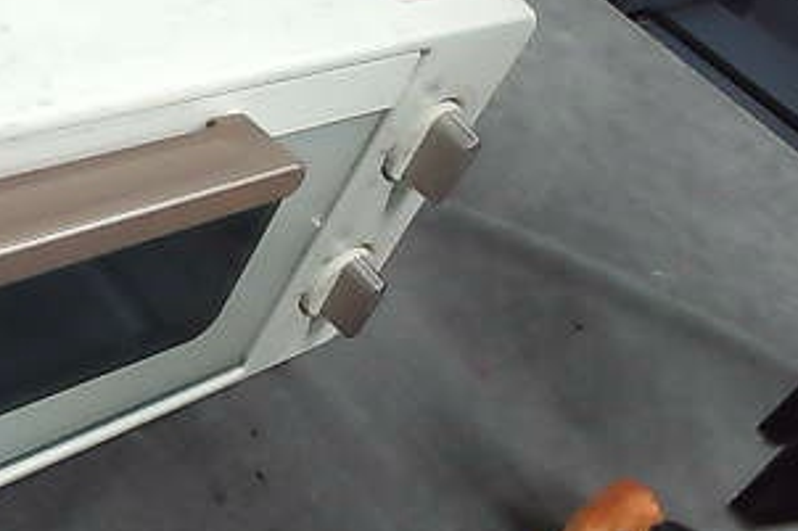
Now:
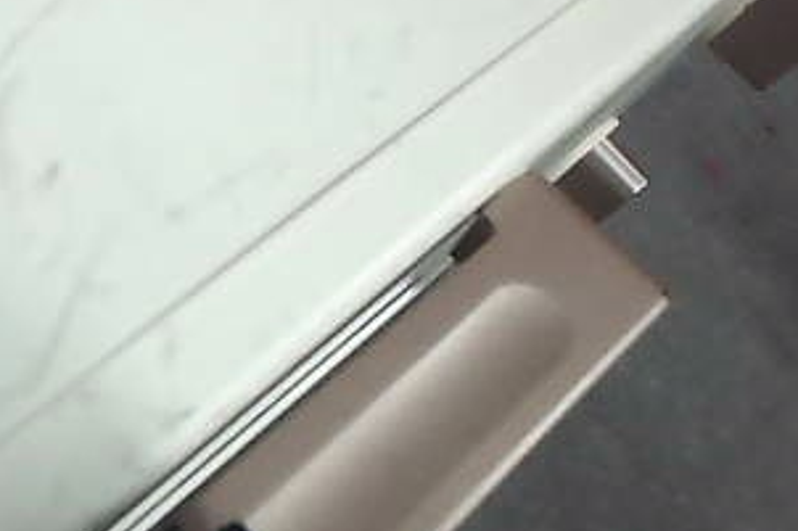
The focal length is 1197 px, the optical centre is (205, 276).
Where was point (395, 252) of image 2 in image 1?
[161, 90]
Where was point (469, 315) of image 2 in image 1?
[202, 147]
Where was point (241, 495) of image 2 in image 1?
[76, 168]
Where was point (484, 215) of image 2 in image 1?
[218, 119]
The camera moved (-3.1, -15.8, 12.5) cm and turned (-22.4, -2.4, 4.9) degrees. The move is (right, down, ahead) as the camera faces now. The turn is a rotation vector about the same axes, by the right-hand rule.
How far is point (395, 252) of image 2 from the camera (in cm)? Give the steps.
In image 1: (161, 90)
Lens distortion: small
Corrected for the turn = (161, 90) rotated by (22.4, 2.4, -4.9) degrees = (168, -446)
Shift in y = -446 - 252 = -698 px
Pixels from centre = -446 - 276 = -722 px
Depth = (focal length · move down - pixels from centre · move ahead) / shift = (1197 · (-15.8) - (-722) · 12.5) / (-698) = (-18912.6 - (-9025)) / (-698) = -9887.6 / (-698) = 14.2 cm
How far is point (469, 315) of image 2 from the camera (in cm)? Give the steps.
In image 1: (202, 147)
Lens distortion: small
Corrected for the turn = (202, 147) rotated by (22.4, 2.4, -4.9) degrees = (221, -376)
Shift in y = -376 - 315 = -691 px
Pixels from centre = -376 - 276 = -652 px
Depth = (focal length · move down - pixels from centre · move ahead) / shift = (1197 · (-15.8) - (-652) · 12.5) / (-691) = (-18912.6 - (-8150)) / (-691) = -10762.6 / (-691) = 15.6 cm
